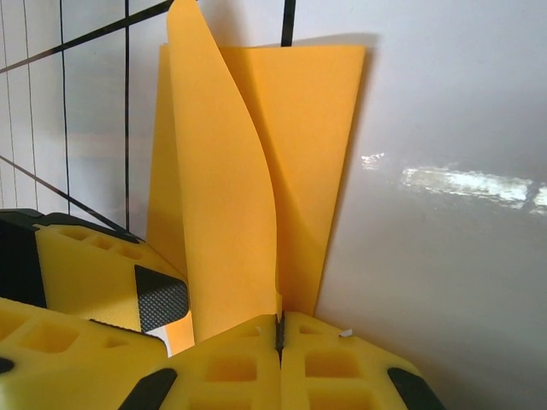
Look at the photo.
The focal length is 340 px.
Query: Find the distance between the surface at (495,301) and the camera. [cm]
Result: 6.0 cm
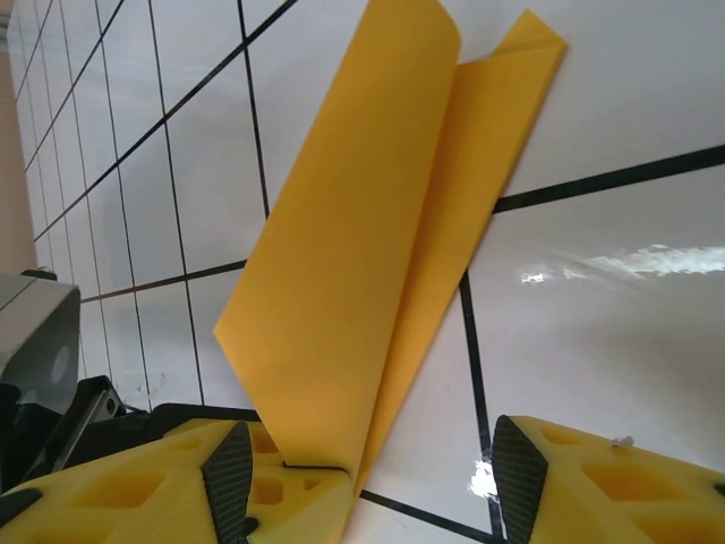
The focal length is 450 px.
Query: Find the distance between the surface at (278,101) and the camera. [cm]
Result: 19.2 cm
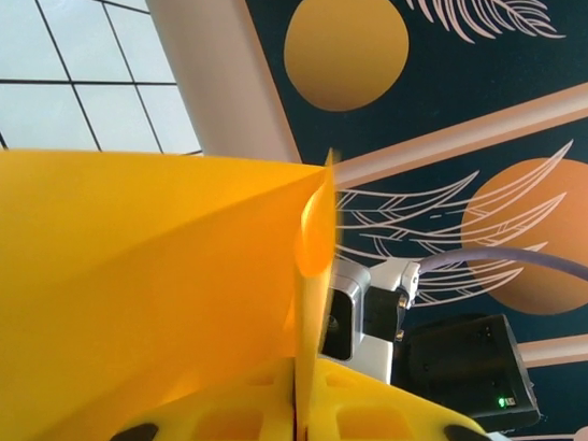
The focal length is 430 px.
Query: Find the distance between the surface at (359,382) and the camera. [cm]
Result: 7.7 cm
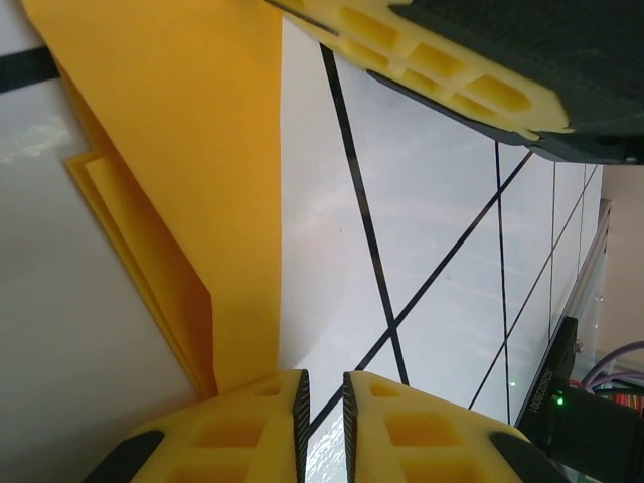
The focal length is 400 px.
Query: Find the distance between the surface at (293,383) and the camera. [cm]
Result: 8.2 cm
